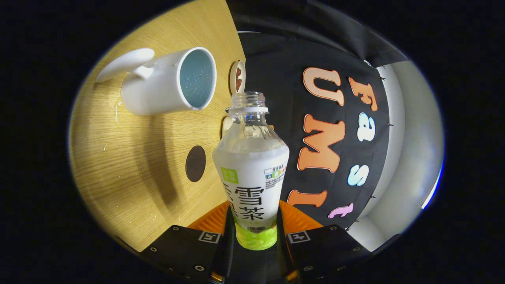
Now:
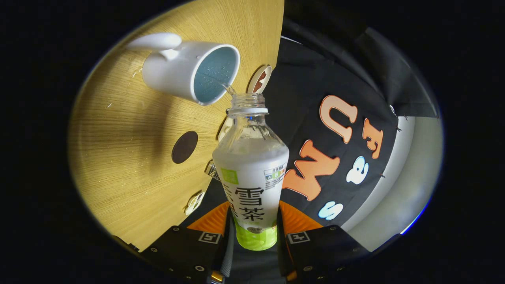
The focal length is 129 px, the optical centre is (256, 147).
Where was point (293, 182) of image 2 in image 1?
[310, 159]
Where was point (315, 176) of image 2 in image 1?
[329, 146]
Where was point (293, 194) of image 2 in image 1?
[316, 171]
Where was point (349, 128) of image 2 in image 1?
[339, 91]
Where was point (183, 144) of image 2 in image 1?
[193, 161]
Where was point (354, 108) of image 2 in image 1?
[334, 72]
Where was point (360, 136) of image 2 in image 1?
[352, 94]
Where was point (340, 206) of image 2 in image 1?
[365, 167]
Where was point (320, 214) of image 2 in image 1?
[350, 182]
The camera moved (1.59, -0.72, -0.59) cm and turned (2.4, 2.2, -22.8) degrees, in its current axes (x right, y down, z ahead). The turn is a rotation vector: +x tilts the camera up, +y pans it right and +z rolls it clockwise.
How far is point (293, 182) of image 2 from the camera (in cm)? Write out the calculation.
In image 1: (310, 159)
Lens distortion: too large to triangulate
Depth: about 74.4 cm
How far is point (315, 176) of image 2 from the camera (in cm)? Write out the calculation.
In image 1: (329, 146)
Lens distortion: too large to triangulate
Depth: about 74.7 cm
